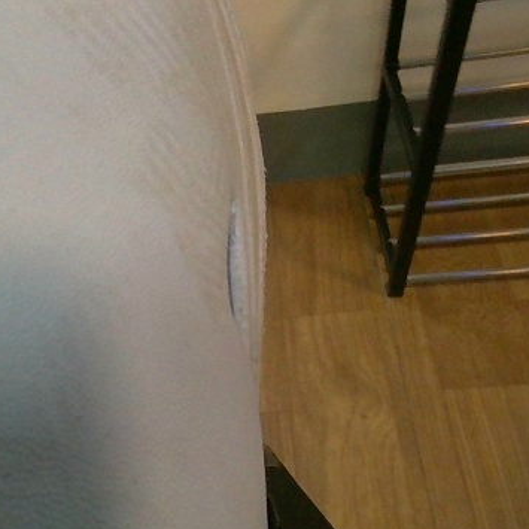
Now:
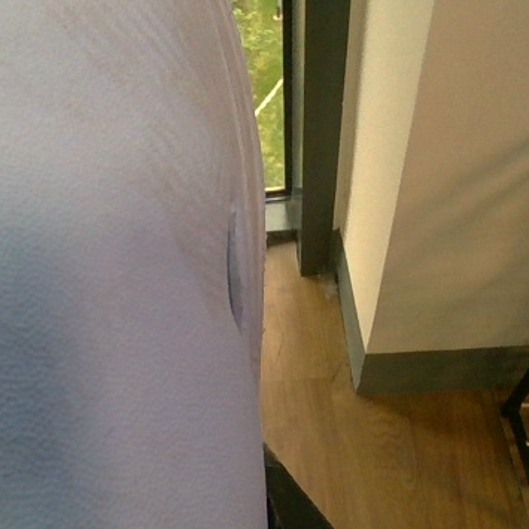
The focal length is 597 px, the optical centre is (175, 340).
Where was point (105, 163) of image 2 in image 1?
moved
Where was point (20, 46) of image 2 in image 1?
moved
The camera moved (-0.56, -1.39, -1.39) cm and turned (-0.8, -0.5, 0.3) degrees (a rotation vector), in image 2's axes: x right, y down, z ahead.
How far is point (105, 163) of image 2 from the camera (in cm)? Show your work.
Same point in image 1: it moved, so can't triangulate
Depth by eye: about 6.2 cm
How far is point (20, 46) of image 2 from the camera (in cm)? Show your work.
Same point in image 1: it moved, so can't triangulate
Depth by eye: about 6.2 cm
